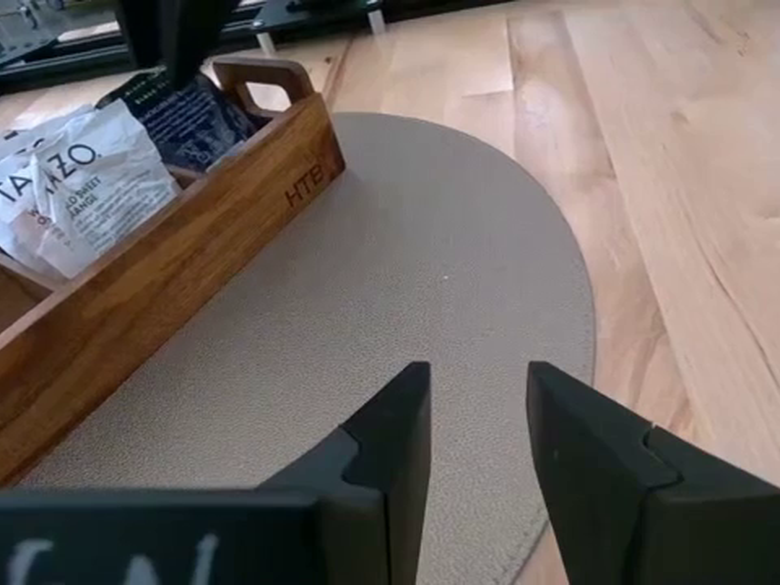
Give the horizontal offset in the image from the fingertips to the dark blue tea packet. Use cm. Format: JSON Positive means right.

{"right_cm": -14.1}

Work out how far the wooden box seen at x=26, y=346 is from the camera's viewpoint. Use cm. Format: JSON

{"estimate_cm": 18.7}

How far should you strafe to line up with the wooden box? Use cm. Format: JSON Count right as positive.

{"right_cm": -15.7}

Give the depth of the dark blue tea packet relative to the camera. Use cm. Format: JSON

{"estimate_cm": 28.6}

